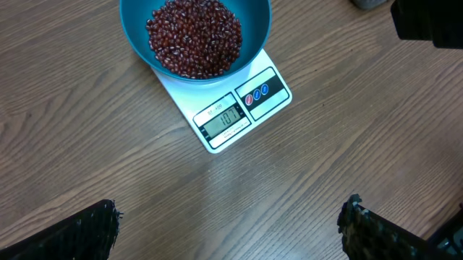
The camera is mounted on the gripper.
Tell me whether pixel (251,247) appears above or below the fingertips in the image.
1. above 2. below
2
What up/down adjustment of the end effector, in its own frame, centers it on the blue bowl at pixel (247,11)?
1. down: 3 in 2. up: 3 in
2
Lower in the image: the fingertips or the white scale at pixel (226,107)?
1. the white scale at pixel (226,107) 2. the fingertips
2
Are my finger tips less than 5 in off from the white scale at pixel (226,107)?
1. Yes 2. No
2
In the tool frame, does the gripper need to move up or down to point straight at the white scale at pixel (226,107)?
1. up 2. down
2
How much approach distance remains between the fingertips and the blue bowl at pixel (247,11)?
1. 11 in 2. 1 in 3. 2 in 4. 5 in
1
